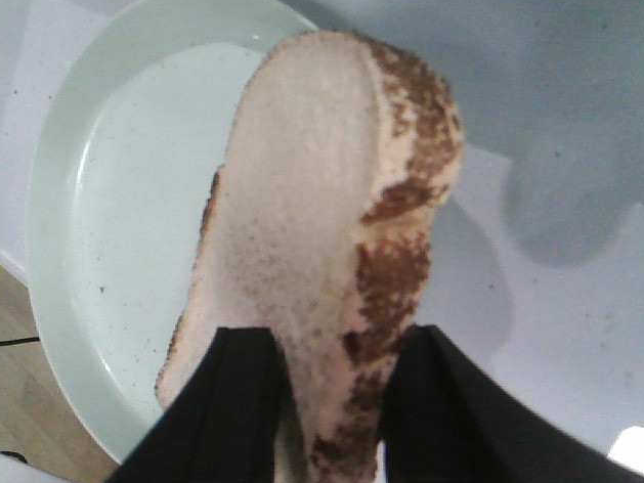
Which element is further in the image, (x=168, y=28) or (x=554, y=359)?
(x=168, y=28)

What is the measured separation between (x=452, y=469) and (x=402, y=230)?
4.4 cm

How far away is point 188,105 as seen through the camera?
0.200 meters

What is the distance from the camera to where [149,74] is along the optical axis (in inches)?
8.23

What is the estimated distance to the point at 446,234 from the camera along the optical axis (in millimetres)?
157

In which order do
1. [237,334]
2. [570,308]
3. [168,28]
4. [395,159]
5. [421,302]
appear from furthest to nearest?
[168,28] > [421,302] > [570,308] > [237,334] > [395,159]

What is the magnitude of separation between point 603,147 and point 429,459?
95 millimetres

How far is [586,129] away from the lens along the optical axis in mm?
138

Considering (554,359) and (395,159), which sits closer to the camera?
(395,159)

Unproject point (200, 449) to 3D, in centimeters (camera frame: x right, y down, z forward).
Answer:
(-2.1, 3.6, 8.7)

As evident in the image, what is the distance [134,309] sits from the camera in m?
0.221

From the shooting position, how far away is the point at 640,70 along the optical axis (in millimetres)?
131

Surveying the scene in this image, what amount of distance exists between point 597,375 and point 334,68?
0.354ft

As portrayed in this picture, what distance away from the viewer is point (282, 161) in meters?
0.123

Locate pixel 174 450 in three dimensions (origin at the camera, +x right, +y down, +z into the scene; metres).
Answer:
(-0.025, 0.035, 0.087)

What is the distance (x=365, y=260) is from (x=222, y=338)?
1.76 inches

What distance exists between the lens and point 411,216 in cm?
10.0

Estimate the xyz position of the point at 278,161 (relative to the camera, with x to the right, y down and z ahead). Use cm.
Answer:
(-1.1, -2.0, 12.4)

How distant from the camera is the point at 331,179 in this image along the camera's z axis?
105 mm

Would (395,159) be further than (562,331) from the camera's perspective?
No

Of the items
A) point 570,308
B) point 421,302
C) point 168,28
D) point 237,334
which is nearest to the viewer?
point 237,334

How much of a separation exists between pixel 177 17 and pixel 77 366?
15.6 centimetres
